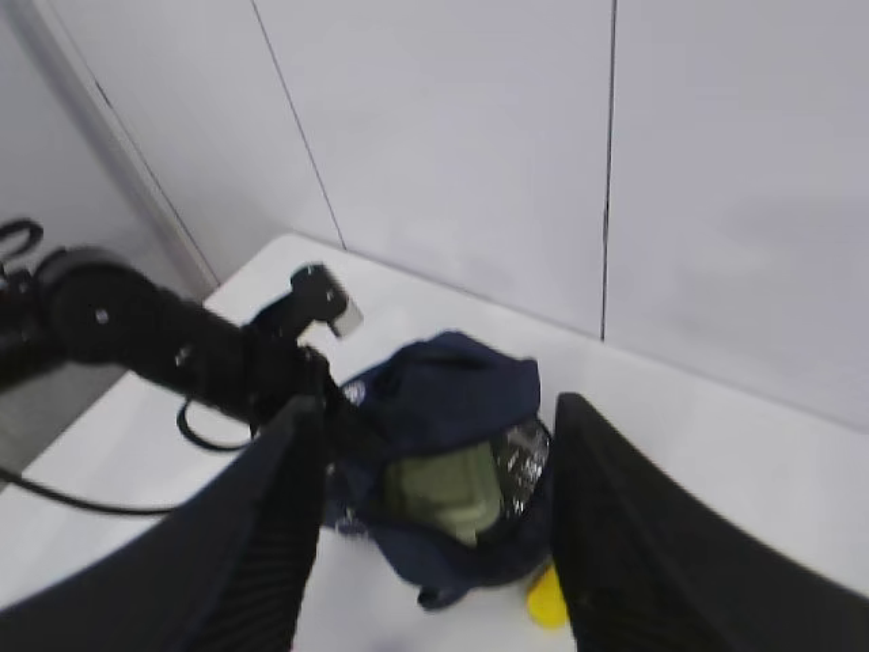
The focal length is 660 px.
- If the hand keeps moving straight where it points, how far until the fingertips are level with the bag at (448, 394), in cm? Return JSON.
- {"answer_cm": 32.6}
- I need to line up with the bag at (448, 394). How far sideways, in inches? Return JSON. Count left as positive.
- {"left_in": -0.7}
